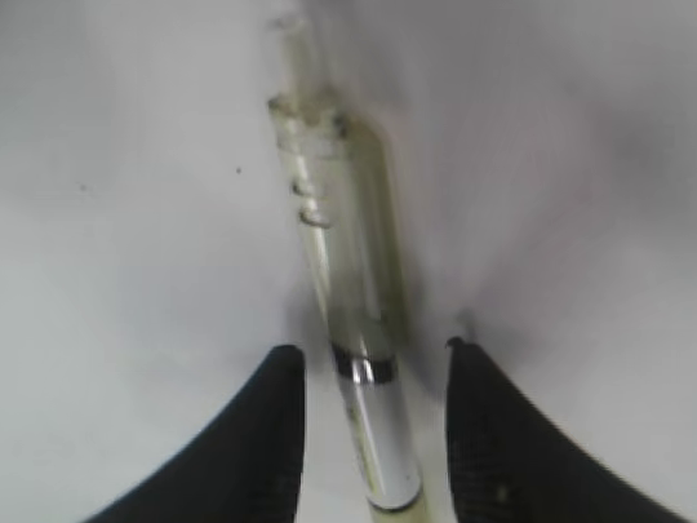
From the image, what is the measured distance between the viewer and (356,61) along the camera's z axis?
0.094 metres

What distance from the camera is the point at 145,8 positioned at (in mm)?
94

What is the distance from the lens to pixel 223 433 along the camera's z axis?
8.9 centimetres

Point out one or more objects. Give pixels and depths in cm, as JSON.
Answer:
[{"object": "pen", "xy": [353, 258], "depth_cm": 10.5}]

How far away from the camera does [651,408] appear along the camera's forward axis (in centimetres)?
12.4

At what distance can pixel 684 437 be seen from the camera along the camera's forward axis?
4.99 inches

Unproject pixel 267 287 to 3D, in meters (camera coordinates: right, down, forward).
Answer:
(-0.015, 0.005, 0.118)

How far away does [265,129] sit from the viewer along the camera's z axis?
0.102m

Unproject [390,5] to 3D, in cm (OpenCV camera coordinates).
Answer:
(0.6, -3.7, 9.0)

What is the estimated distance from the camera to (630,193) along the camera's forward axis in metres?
0.101

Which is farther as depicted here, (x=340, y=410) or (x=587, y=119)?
(x=340, y=410)

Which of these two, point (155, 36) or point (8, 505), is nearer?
point (155, 36)

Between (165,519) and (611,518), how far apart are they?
0.153 feet

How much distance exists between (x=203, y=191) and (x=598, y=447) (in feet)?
0.303

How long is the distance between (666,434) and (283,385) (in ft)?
0.257

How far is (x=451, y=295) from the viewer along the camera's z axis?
0.376 ft

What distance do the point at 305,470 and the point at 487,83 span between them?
9.2 centimetres
